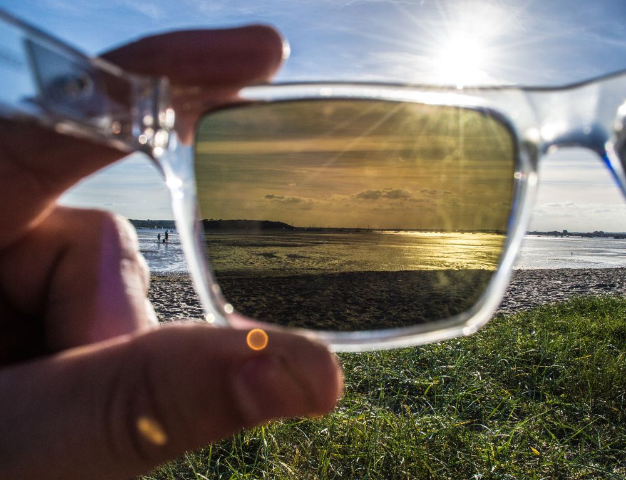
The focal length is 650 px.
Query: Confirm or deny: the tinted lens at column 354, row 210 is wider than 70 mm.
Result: No.
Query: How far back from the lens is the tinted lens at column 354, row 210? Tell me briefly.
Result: 113 mm or so.
